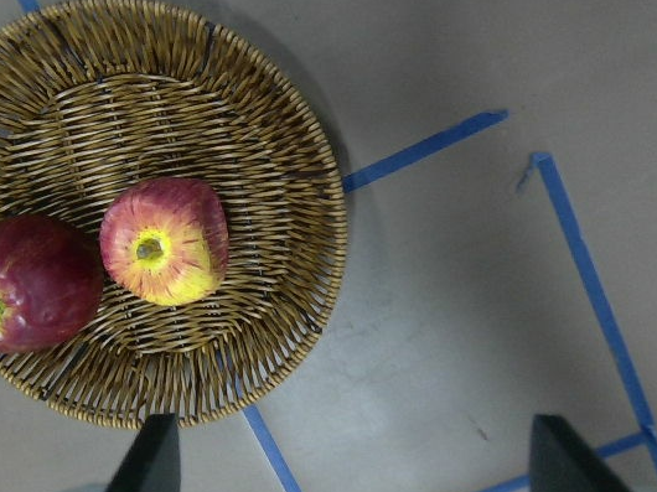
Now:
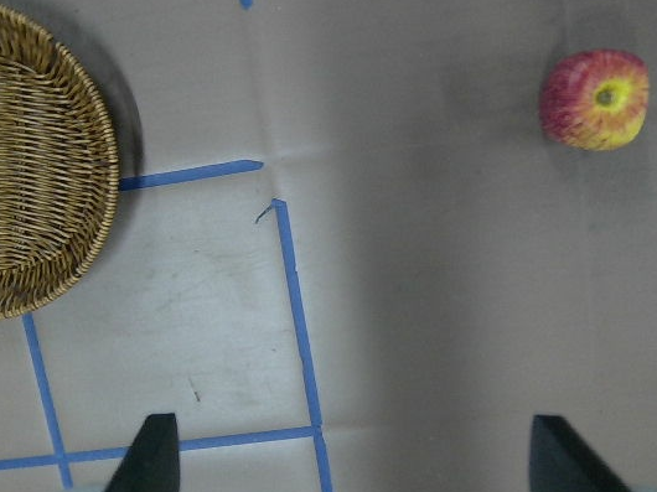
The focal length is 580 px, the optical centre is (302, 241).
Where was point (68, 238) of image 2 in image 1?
[276, 283]
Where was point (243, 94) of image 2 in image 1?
[463, 24]
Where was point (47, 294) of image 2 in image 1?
[282, 364]
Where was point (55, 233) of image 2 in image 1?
[255, 282]
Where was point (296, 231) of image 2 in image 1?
[572, 186]
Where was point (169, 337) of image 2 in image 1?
[430, 371]
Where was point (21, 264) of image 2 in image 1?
[223, 333]
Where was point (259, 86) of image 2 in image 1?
[483, 5]
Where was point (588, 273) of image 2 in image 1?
out of view
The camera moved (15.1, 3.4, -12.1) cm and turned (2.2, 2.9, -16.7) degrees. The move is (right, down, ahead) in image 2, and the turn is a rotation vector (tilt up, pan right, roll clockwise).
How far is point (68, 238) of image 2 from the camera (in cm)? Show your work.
Same point in image 1: (276, 283)
Lens distortion: small
Without the rotation = (276, 283) rotated by (-2.2, -2.9, 16.7) degrees = (232, 292)
Disparity in x = 232 - 68 = 164 px
Pixels from centre = 232 - 302 = -70 px
Depth = (focal length * move right - pixels from centre * move ahead) / disparity = (580 * 15.1 - (-70) * (-12.1)) / 164 = (8758 - 847) / 164 = 7911 / 164 = 48.2 cm
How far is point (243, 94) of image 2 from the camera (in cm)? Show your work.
Same point in image 1: (463, 24)
Lens distortion: small
Without the rotation = (463, 24) rotated by (-2.2, -2.9, 16.7) degrees = (481, 101)
Disparity in x = 481 - 243 = 238 px
Pixels from centre = 481 - 302 = 179 px
Depth = (focal length * move right - pixels from centre * move ahead) / disparity = (580 * 15.1 - 179 * (-12.1)) / 238 = (8758 - (-2165.9)) / 238 = 10923.9 / 238 = 45.9 cm
